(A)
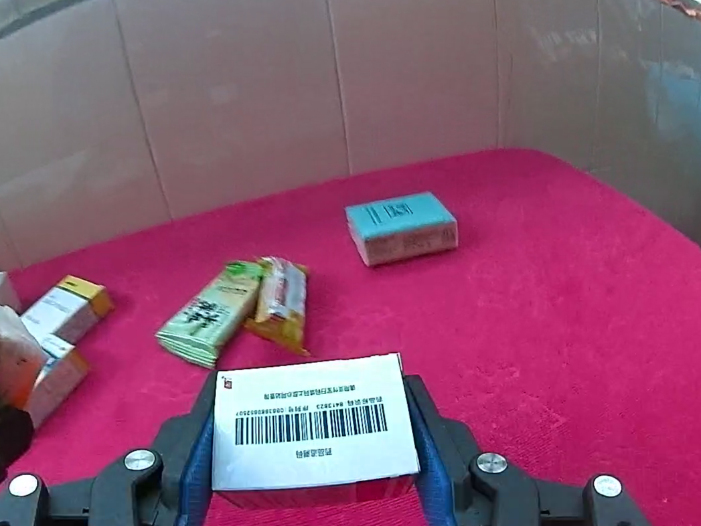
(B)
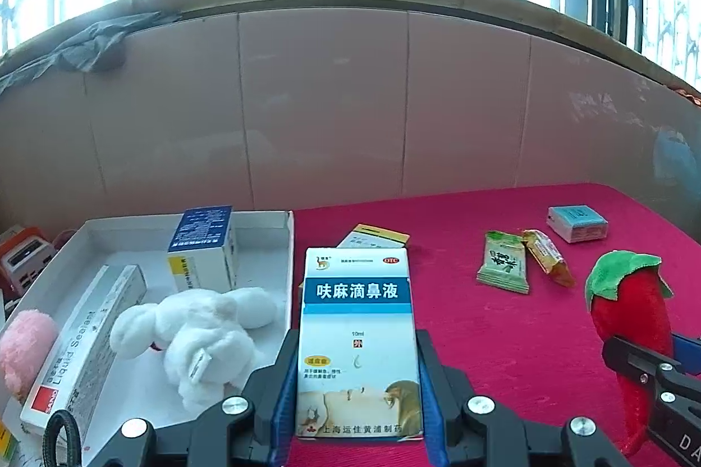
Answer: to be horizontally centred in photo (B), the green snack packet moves left.
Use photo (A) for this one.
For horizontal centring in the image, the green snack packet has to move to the right.
